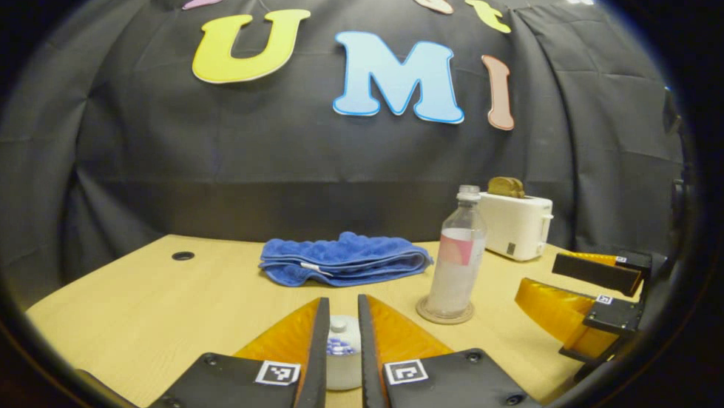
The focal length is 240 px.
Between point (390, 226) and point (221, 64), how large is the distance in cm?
71.3

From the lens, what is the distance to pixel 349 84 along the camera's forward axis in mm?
558

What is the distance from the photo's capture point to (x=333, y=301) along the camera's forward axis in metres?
0.363

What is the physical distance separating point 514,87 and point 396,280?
0.817 meters

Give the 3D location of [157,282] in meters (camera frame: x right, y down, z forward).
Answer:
(-0.378, 0.176, 0.298)

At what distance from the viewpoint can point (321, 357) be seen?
75 mm

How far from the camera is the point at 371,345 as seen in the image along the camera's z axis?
8.5 cm

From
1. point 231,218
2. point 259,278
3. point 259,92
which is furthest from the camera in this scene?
point 231,218

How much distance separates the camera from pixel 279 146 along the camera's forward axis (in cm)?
55.4

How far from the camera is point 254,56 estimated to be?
48.3 centimetres

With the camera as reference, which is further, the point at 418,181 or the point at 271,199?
the point at 418,181

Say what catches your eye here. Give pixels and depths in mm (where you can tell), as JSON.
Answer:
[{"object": "folded blue towel", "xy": [344, 261], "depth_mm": 454}, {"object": "teapot", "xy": [343, 361]}]

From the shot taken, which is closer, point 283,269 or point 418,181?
point 283,269

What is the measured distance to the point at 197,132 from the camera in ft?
1.627

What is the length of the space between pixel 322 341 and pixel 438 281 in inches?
9.45

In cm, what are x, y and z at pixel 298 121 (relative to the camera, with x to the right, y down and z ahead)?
(-15.9, -23.7, 55.2)

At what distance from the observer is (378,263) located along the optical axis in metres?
0.452

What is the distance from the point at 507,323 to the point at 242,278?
1.557 ft
